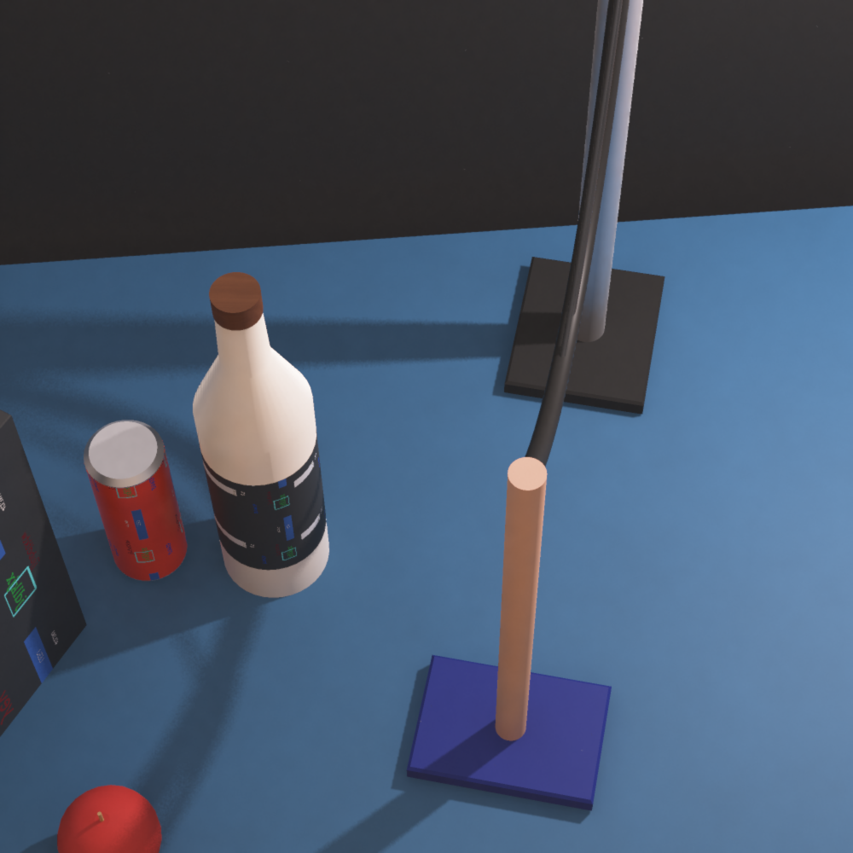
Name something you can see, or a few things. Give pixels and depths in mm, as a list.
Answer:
- can [136,499]: 1197 mm

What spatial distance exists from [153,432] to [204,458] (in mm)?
54

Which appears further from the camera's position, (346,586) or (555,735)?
(346,586)

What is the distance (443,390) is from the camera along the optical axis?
138.1 cm

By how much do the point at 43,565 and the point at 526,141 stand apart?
54.0 cm

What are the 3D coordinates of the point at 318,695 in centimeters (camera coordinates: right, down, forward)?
(-7.4, 18.4, 124.1)

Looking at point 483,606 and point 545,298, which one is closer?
point 483,606

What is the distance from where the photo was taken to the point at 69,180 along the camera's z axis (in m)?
1.456

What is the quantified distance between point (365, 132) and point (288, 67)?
0.094 metres

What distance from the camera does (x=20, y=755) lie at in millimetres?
1219

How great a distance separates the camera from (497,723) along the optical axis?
119.6 centimetres

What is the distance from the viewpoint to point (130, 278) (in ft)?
4.737

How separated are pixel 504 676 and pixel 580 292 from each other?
24.4 centimetres

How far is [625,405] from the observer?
1.359 meters

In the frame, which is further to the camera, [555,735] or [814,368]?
[814,368]

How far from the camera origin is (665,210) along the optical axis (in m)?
1.546

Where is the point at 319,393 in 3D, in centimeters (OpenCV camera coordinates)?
(-8.1, -2.5, 138.0)

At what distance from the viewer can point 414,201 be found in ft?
4.958
